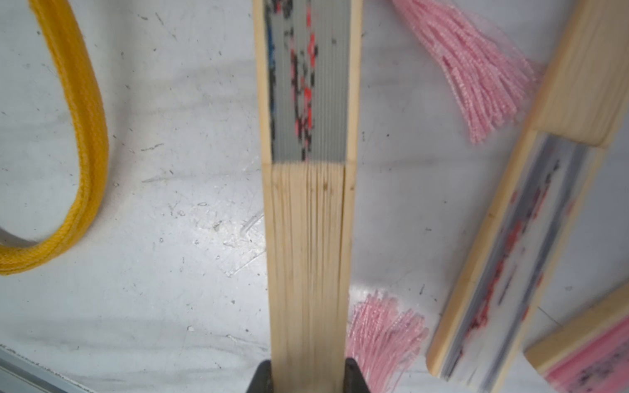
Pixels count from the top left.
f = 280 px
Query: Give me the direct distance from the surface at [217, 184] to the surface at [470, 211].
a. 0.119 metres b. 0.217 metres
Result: a.
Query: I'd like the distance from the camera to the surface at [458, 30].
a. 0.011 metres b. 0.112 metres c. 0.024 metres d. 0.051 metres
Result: b.
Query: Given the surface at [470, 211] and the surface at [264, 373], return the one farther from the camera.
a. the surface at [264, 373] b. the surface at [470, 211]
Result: b.
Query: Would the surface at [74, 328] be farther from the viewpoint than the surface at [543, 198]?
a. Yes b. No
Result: a.
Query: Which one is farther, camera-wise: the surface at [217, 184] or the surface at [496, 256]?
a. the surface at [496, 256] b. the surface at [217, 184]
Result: b.
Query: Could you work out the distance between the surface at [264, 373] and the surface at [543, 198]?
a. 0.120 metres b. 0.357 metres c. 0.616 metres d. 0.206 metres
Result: a.
